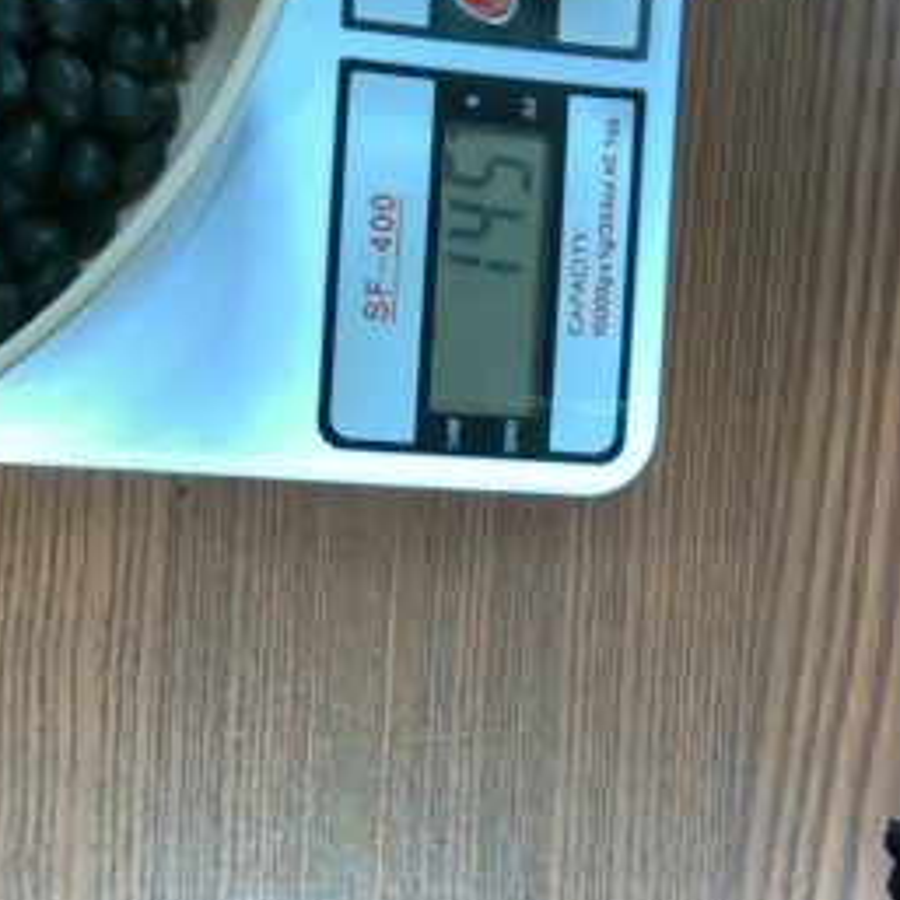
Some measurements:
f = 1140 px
Input: How wide is the display, for grasping purposes? I need it in centimetres. Number only.
Output: 1.9
Input: What is the true length of the display, not its size in pixels? I need it in centimetres. Number only.
Output: 5.1
